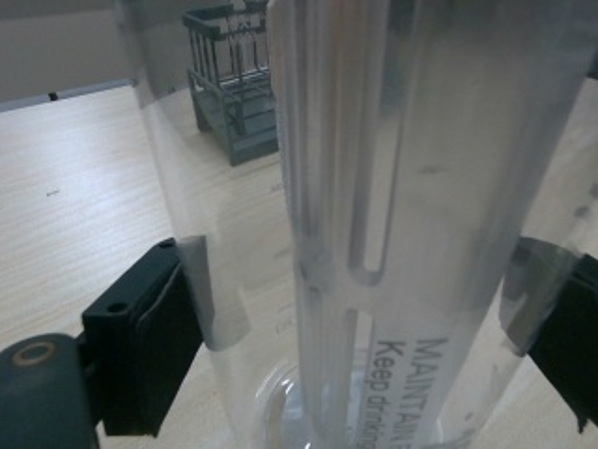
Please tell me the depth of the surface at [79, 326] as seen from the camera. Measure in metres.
0.203

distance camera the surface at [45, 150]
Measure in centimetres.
36.0

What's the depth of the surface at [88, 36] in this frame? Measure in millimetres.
1421

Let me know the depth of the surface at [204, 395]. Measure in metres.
0.170

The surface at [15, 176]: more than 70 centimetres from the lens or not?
No

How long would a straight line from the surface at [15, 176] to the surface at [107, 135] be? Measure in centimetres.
8.3

